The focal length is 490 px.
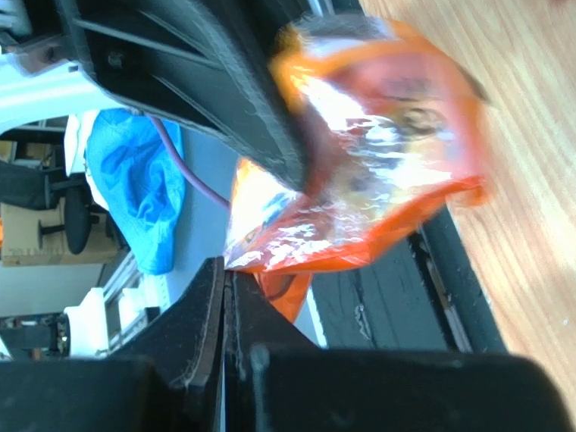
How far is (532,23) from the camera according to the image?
0.29 m

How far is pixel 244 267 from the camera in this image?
0.437ft

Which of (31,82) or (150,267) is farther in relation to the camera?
(150,267)

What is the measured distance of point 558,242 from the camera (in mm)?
284

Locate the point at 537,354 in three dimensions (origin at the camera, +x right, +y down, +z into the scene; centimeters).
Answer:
(13.8, 7.7, 29.3)

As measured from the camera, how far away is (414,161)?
0.12 m

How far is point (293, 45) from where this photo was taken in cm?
12.2

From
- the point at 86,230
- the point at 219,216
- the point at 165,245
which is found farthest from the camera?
the point at 86,230

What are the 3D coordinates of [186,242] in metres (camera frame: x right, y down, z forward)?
(-0.147, 0.037, 0.690)

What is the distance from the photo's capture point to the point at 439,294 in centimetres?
35.4

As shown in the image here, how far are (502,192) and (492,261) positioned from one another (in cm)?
4.2

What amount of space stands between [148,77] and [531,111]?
0.23 metres

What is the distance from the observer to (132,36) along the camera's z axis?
0.13 meters

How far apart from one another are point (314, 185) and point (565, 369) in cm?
22.4

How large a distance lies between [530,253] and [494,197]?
1.53 inches

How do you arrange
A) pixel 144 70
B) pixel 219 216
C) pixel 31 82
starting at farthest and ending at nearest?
pixel 219 216
pixel 31 82
pixel 144 70

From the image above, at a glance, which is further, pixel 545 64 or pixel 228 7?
pixel 545 64

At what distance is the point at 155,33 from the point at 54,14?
0.144 ft

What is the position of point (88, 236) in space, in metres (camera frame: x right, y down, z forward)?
(-1.495, 0.151, 3.492)

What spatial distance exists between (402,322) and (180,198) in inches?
16.07

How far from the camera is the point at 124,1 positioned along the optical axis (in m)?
0.14

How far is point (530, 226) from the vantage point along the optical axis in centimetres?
29.6
